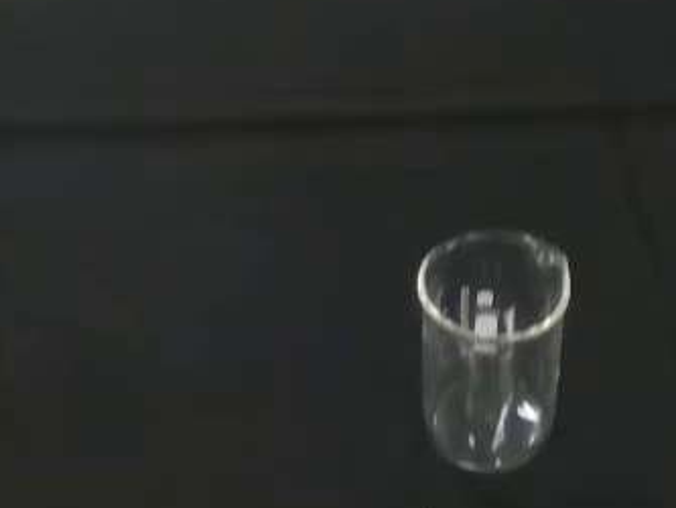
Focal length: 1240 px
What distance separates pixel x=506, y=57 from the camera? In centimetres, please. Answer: Its depth is about 82.0 cm.
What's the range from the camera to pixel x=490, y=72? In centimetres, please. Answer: That's 81.1 cm.
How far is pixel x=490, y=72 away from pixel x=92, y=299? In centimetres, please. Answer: Straight line: 30.2 cm.
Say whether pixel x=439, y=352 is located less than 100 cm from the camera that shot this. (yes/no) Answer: yes
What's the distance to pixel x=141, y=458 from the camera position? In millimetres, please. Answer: Pixel x=141, y=458 sits about 611 mm away.
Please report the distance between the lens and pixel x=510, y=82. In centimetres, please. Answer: Looks like 80.1 cm.
